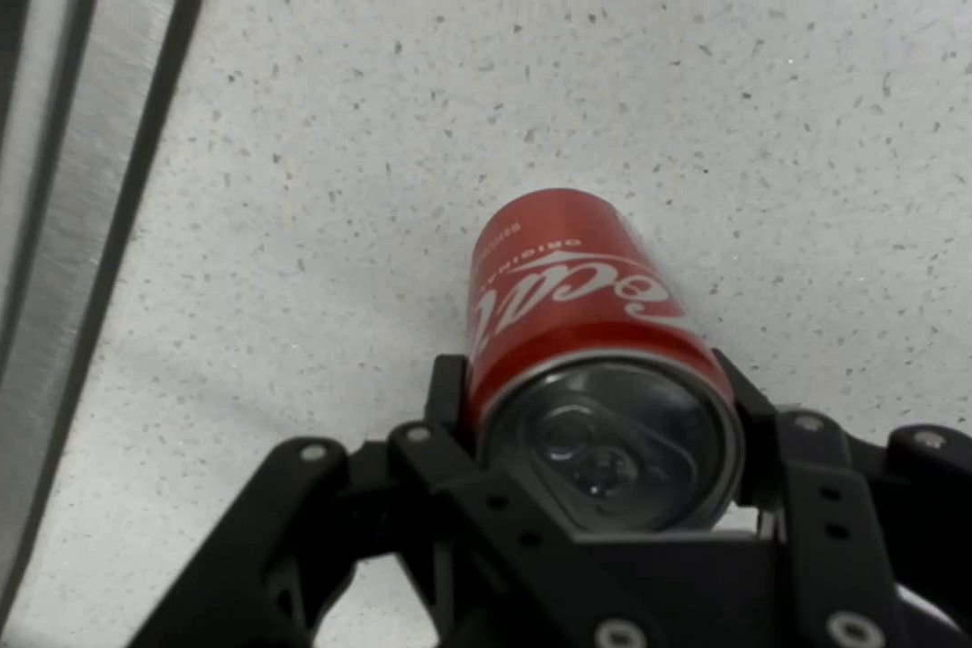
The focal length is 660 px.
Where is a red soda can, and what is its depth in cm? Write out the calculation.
Location: (599, 397)
Edge pixels: (470, 360), (715, 360)
Apparent span = 715 - 470 = 245 px
True span ~ 5.0 cm
Depth = focal length * true span / apparent span = 660 * 5.0 / 245 = 13.5 cm
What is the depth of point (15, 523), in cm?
27.2
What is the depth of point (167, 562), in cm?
28.6
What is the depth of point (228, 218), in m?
0.220
